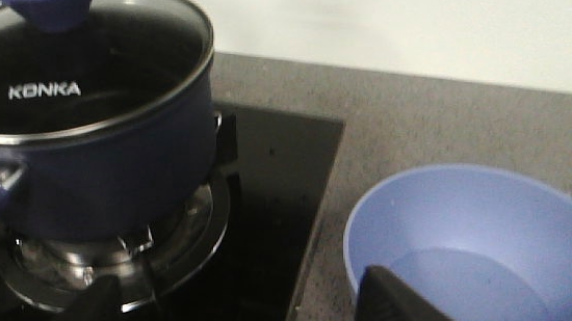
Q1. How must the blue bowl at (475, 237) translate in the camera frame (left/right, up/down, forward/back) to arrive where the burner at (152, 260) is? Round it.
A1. Left: 8 in / down: 1 in / forward: 1 in

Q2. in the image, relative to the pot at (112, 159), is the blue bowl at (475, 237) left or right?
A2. Right

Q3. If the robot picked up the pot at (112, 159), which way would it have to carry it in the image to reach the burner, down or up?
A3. Down

